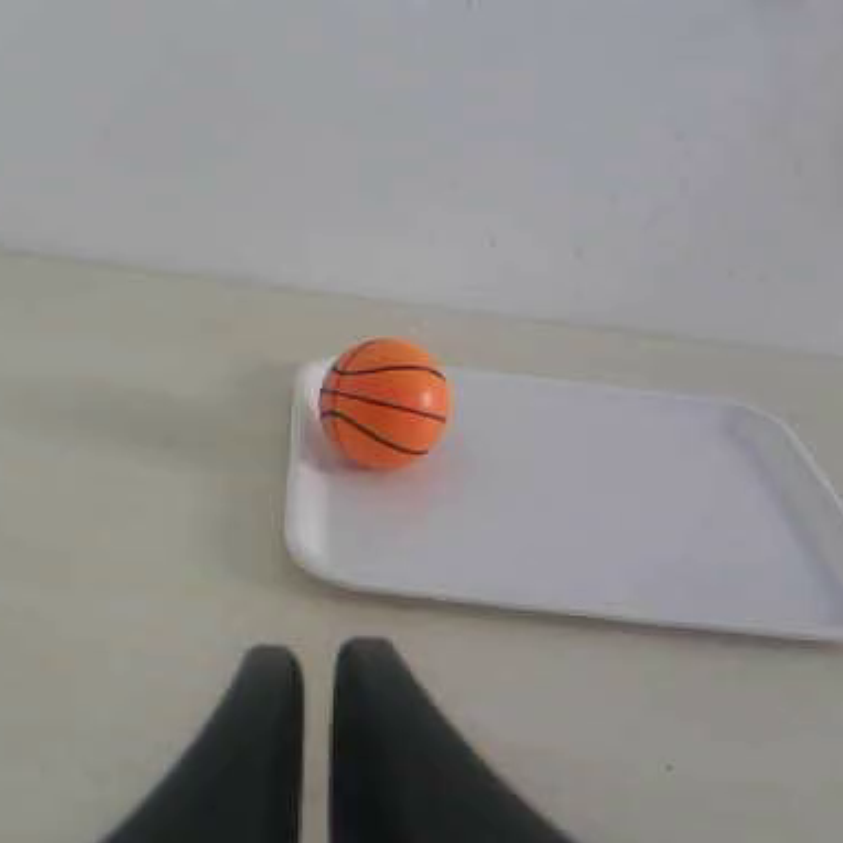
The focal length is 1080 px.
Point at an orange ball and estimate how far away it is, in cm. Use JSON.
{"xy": [382, 407], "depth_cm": 47.9}
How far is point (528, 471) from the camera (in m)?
0.523
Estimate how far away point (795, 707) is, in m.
0.408
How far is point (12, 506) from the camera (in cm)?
45.4
